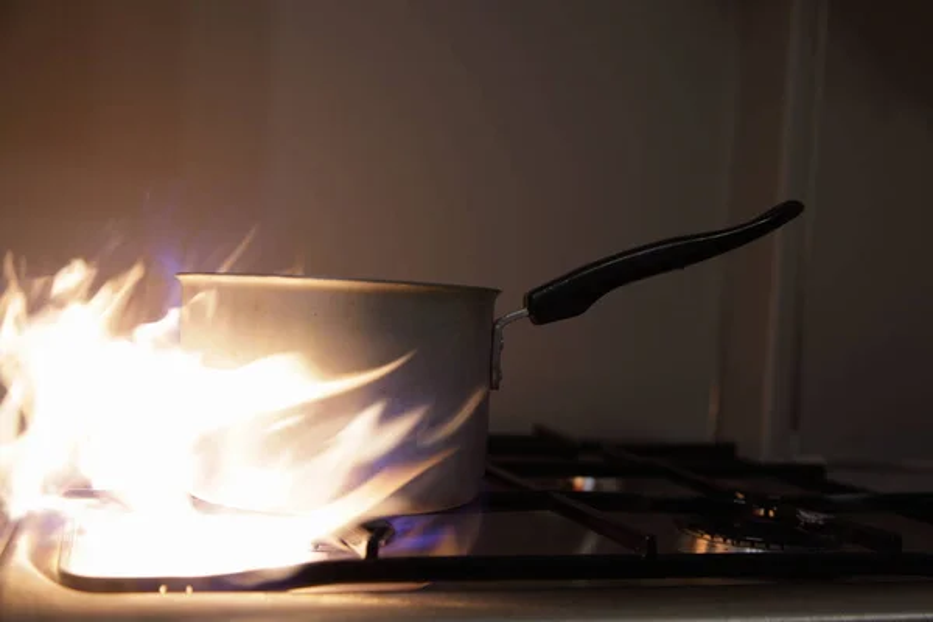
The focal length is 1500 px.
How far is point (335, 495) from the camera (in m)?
0.789
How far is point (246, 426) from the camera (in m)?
0.790
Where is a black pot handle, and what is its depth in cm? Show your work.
Position in the image: (646, 266)
Edges: (524, 307), (801, 207)
Apparent span = sqrt((801 - 524)**2 + (307 - 207)**2) = 294 px
Real span ~ 16.9 cm
Depth = focal length * real span / apparent span = 1500 * 16.9 / 294 = 86.2 cm
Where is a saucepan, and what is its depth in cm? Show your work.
Position in the image: (417, 369)
Edges: (198, 453), (800, 210)
Apparent span = sqrt((800 - 198)**2 + (453 - 210)**2) = 649 px
Real span ~ 34.5 cm
Depth = focal length * real span / apparent span = 1500 * 34.5 / 649 = 79.7 cm
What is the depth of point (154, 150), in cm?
101.2
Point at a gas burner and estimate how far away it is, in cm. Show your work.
Position in the image: (762, 532)
Edges: (678, 526), (834, 532)
Apparent span = sqrt((834 - 678)**2 + (532 - 526)**2) = 156 px
Real span ~ 8.7 cm
Depth = focal length * real span / apparent span = 1500 * 8.7 / 156 = 83.7 cm
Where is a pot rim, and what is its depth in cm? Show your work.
Position in the image: (328, 282)
Edges: (176, 276), (499, 291)
Apparent span = sqrt((499 - 176)**2 + (291 - 276)**2) = 323 px
Real span ~ 16.9 cm
Depth = focal length * real span / apparent span = 1500 * 16.9 / 323 = 78.5 cm
